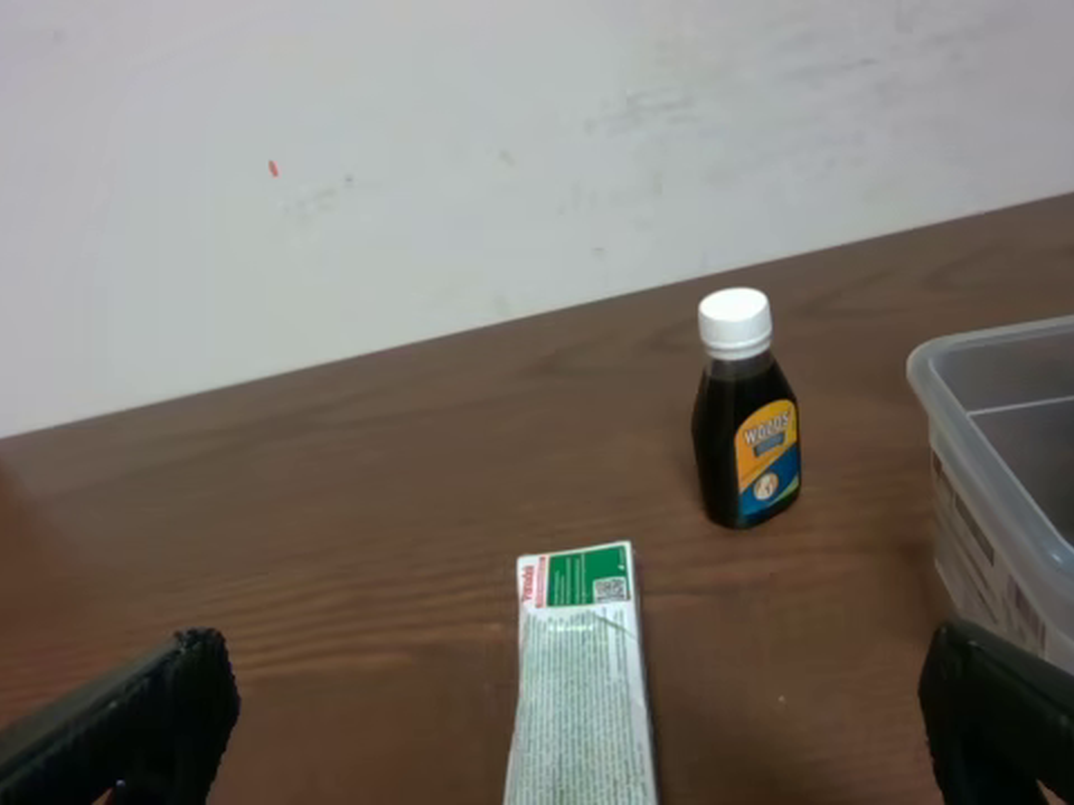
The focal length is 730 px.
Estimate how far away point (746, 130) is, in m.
0.55
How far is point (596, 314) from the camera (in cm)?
59.6
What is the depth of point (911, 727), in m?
0.25
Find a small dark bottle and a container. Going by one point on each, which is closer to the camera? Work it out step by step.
Small dark bottle: pixel (746, 403), depth ≈ 31.5 cm
Container: pixel (1050, 573), depth ≈ 17.7 cm
Compare the depths: 17.7 < 31.5
Answer: container
